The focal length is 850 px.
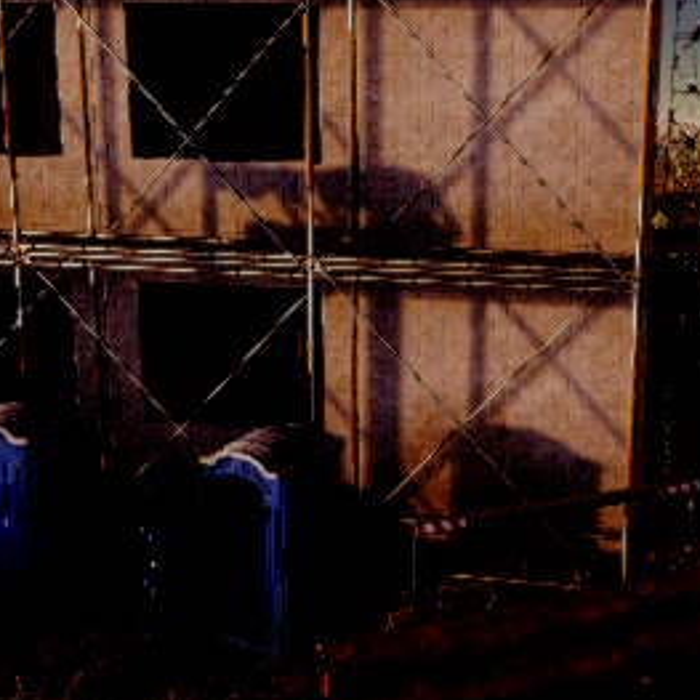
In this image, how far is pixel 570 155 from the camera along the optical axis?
1104 cm

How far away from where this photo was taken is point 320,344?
21557mm

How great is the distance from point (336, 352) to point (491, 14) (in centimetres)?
527

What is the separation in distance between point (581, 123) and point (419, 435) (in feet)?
16.6

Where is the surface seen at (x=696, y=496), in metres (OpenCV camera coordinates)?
(4.22, 1.78, 9.88)

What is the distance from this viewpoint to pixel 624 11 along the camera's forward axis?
10.4 metres

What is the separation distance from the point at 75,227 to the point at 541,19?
7600 mm

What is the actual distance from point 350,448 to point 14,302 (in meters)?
14.0

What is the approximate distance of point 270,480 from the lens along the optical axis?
9.85m

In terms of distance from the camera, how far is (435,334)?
483 inches

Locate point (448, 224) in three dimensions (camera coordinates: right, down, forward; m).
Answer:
(1.43, -1.78, 11.84)

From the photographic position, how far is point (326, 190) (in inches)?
486

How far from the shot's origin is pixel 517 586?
1127 centimetres

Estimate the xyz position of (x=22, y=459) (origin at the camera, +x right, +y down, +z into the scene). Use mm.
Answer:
(-3761, 1246, 11401)

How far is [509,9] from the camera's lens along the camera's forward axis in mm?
10903

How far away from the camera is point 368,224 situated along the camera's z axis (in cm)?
1225

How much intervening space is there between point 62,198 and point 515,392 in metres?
7.38

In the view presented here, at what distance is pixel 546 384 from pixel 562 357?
454 millimetres
